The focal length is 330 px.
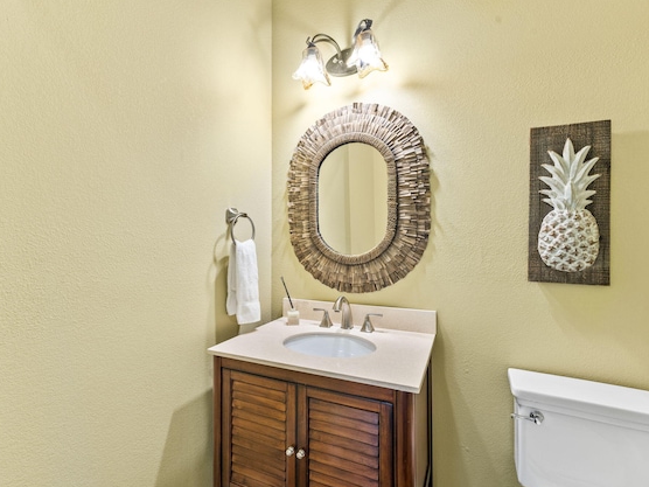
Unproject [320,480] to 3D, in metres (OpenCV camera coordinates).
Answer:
(-0.01, 0.81, 1.12)

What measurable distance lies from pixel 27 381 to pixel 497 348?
161 cm

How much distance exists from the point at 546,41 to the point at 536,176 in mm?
546

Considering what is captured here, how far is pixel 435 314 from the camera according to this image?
59.1 inches

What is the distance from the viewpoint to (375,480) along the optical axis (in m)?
1.04

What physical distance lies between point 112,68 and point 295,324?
50.1 inches

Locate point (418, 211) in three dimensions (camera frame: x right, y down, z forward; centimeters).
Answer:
(43, -15, 152)

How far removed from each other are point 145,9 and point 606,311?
2.01 metres

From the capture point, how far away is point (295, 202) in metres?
1.77

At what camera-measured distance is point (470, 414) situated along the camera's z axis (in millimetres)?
1436

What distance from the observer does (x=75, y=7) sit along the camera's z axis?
0.95m

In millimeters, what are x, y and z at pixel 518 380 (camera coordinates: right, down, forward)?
(746, 525, 1268)

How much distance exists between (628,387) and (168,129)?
1.97 meters

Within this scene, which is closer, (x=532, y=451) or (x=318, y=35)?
(x=532, y=451)

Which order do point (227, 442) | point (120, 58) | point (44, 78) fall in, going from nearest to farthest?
point (44, 78), point (120, 58), point (227, 442)

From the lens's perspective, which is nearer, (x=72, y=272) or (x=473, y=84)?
(x=72, y=272)

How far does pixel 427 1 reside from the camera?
1518 millimetres

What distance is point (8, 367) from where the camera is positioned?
833 millimetres

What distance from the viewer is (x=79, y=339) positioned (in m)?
0.98

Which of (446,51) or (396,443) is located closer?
(396,443)

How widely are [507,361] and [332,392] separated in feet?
2.60

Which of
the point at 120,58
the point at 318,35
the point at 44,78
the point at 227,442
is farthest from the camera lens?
the point at 318,35

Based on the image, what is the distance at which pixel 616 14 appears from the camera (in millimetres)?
1232
